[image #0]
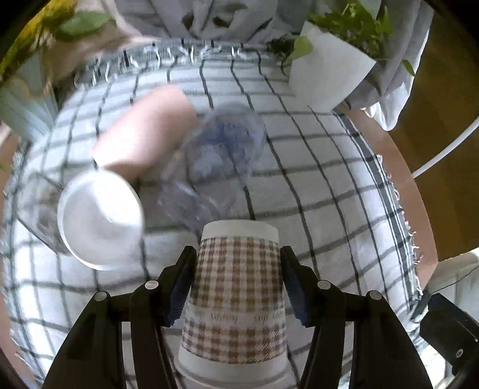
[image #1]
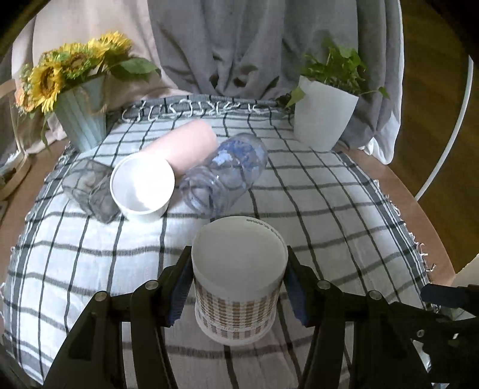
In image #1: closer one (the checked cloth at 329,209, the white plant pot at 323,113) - the checked cloth
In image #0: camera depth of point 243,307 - 0.078 metres
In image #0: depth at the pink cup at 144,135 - 0.141 metres
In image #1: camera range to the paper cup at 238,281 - 0.080 metres
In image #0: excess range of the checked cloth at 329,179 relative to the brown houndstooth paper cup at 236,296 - 0.148 metres
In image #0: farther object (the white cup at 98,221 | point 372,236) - point 372,236
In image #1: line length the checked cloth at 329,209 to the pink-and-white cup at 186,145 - 0.225 metres
